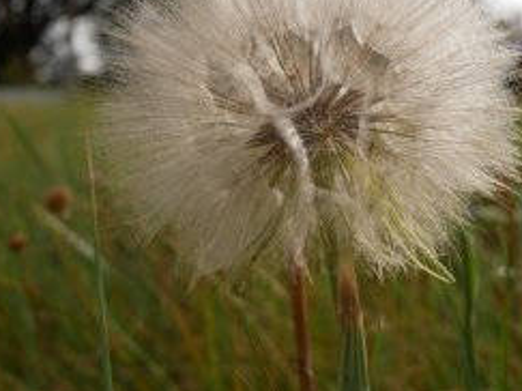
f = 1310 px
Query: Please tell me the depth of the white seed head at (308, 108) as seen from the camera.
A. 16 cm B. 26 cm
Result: B
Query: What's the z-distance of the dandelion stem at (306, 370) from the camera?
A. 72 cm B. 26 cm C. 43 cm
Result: B
